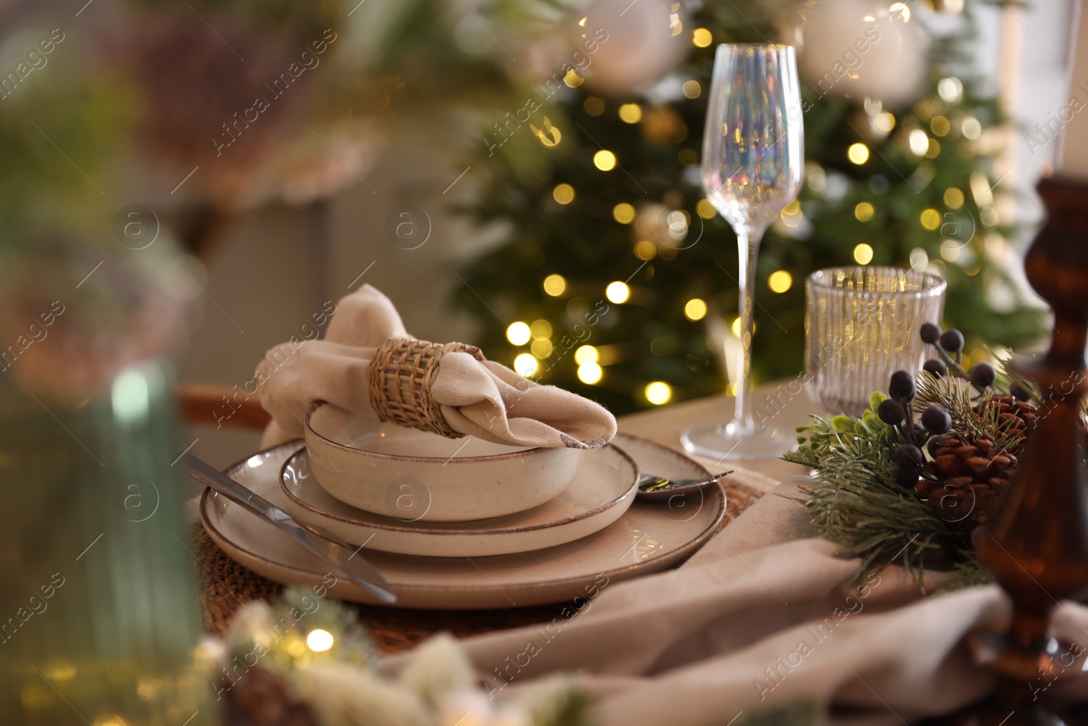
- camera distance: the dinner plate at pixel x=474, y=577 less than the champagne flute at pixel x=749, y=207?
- Yes
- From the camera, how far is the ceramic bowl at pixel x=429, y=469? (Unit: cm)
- 74.0 cm
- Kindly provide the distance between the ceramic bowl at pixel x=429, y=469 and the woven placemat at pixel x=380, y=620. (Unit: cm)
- 7.7 cm
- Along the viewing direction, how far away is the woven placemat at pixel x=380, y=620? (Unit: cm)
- 71.9 cm
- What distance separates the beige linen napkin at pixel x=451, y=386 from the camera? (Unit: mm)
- 759 mm
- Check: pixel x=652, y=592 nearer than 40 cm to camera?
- No
